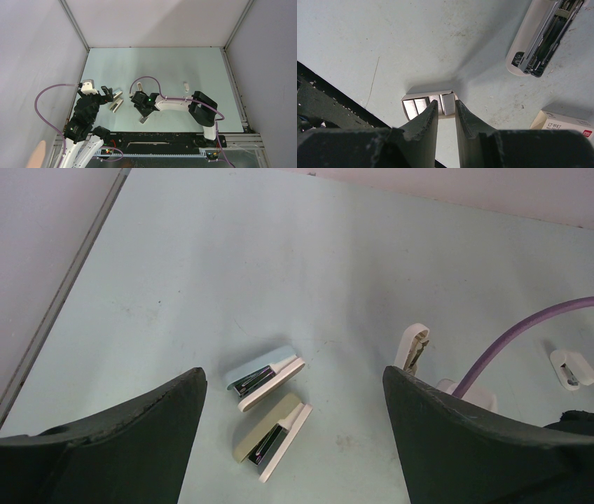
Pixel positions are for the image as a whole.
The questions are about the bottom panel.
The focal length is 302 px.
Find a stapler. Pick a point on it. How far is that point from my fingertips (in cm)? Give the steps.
Where the fingertips would meet: at (294, 372), depth: about 14.9 cm
Stapler: at (413, 346), depth: about 35.2 cm
Forward = object depth - fingertip depth = 35.2 - 14.9 = 20.3 cm
Right of the fingertips: about 13.6 cm
Down from the fingertips: about -0.7 cm
Straight-line distance = sqrt(forward^2 + right^2 + down^2) = sqrt(20.3^2 + 13.6^2 + (-0.7)^2) = 24.4 cm
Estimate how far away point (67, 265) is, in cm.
45.6
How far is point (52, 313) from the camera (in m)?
0.41
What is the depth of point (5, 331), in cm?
37.3
